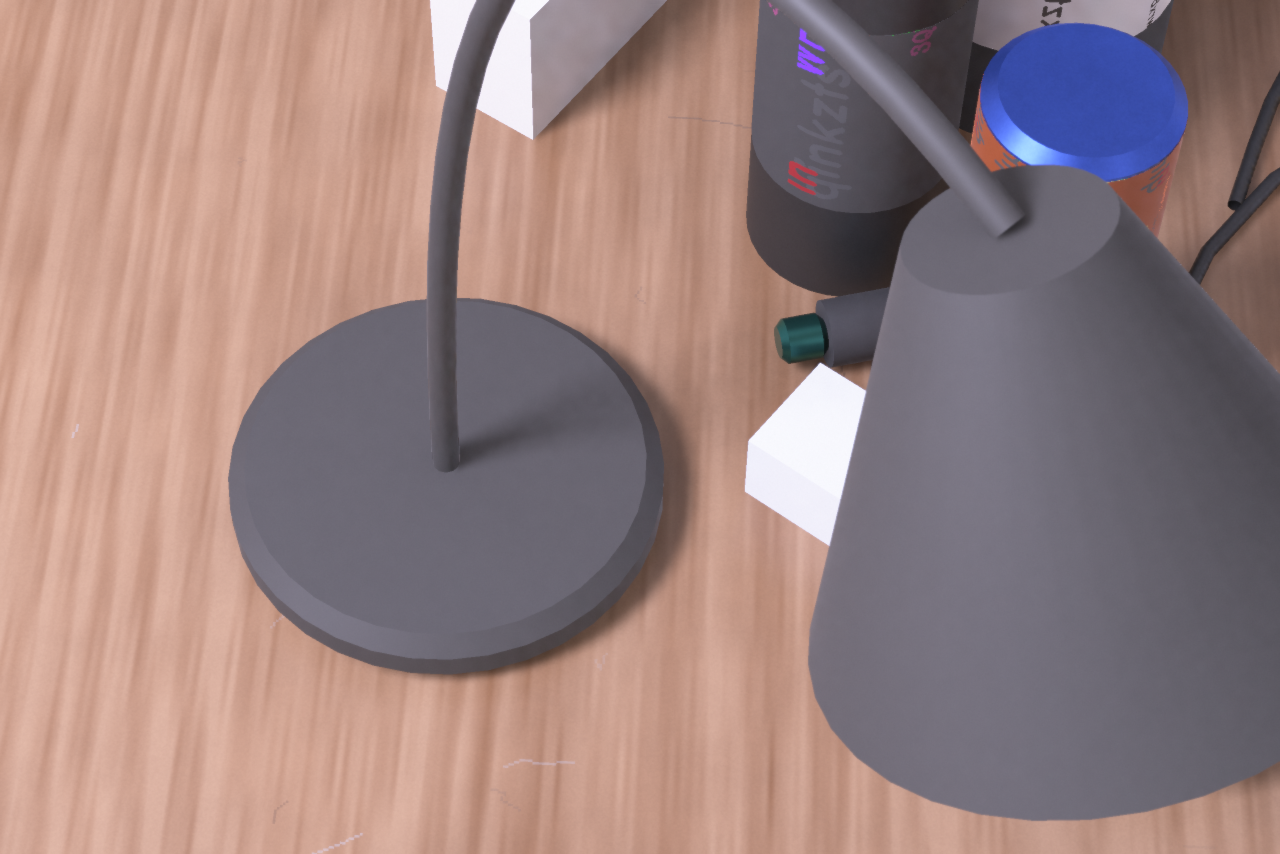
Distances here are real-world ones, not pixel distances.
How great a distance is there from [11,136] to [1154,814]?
40.4 centimetres

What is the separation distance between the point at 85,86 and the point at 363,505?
195 mm

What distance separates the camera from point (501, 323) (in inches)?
32.87

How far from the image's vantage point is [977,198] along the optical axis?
516 mm

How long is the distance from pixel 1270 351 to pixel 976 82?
0.397ft

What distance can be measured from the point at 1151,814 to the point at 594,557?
0.164 m

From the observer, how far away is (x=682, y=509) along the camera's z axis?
82.1 cm

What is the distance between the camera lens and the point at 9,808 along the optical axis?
0.765 metres

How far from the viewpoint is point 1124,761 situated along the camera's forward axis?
20.49 inches

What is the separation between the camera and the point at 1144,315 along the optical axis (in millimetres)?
510

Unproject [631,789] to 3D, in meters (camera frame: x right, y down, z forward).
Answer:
(-0.002, 0.096, 0.770)

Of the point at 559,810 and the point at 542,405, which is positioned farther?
the point at 542,405

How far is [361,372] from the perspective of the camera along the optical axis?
32.46 inches

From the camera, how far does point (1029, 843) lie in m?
0.762

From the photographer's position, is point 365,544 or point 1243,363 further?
point 365,544

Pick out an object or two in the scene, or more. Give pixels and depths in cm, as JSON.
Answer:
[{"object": "plug", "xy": [834, 330], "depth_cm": 83.4}]

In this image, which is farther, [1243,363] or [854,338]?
[854,338]

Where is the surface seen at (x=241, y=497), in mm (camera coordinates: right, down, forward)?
(-110, 20, 802)
